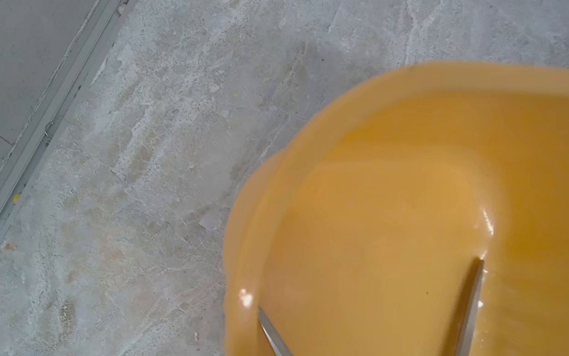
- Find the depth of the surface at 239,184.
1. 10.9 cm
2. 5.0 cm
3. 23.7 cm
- 3. 23.7 cm
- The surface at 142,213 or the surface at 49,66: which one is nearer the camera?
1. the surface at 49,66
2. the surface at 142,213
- 2. the surface at 142,213
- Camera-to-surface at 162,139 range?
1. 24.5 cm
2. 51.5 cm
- 1. 24.5 cm
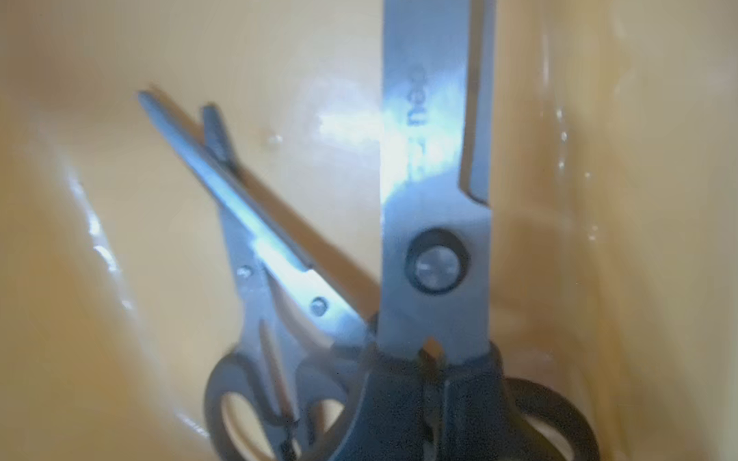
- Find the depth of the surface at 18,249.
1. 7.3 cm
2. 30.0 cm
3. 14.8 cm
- 3. 14.8 cm
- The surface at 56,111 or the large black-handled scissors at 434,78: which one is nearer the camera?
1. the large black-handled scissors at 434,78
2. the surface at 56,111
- 1. the large black-handled scissors at 434,78
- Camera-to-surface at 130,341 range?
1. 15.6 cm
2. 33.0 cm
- 1. 15.6 cm
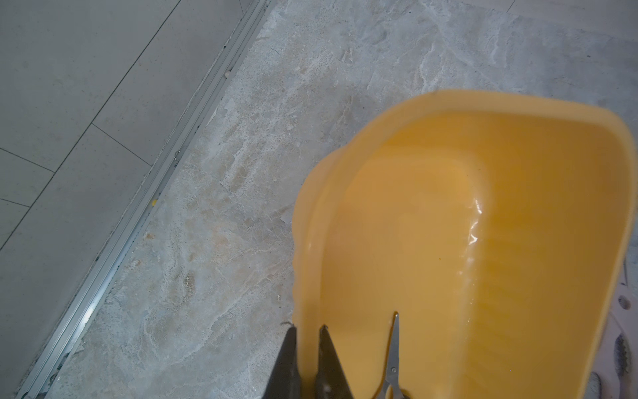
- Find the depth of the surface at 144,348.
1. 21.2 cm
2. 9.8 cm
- 1. 21.2 cm
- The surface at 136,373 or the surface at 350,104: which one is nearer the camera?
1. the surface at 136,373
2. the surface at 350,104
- 1. the surface at 136,373
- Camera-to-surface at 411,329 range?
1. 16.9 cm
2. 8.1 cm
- 1. 16.9 cm
